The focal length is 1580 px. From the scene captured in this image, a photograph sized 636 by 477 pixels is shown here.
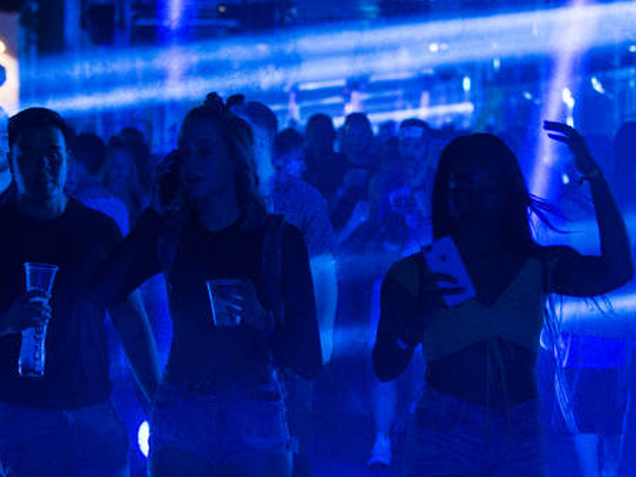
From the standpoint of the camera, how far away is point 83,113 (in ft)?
98.3

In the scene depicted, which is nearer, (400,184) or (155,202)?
(155,202)

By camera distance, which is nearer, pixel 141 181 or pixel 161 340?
pixel 161 340

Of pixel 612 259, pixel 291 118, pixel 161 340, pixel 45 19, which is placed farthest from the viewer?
pixel 291 118

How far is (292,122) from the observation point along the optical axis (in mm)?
32243

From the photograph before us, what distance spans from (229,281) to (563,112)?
22.9 meters

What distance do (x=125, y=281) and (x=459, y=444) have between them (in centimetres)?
109

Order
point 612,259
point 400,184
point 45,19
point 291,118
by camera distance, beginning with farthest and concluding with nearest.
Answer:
point 291,118 → point 45,19 → point 400,184 → point 612,259

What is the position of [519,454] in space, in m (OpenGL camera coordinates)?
(0.55, -0.59, -4.27)

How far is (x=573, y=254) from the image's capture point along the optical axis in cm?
444

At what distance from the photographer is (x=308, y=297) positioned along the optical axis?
4.47 metres

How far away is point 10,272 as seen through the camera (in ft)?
16.2

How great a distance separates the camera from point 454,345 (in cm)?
433

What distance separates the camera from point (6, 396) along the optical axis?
16.2 feet

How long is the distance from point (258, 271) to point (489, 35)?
89.9 feet

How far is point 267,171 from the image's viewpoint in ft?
15.4

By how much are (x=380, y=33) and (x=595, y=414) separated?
26.6m

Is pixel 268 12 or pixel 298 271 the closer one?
pixel 298 271

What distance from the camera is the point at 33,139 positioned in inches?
195

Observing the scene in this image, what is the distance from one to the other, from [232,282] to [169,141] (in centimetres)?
1690

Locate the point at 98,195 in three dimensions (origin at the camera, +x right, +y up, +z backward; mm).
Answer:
(-1079, 212, -7880)

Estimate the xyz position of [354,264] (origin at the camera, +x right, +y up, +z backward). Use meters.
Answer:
(0.24, -0.17, -10.39)

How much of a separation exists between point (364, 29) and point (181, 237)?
98.9 ft
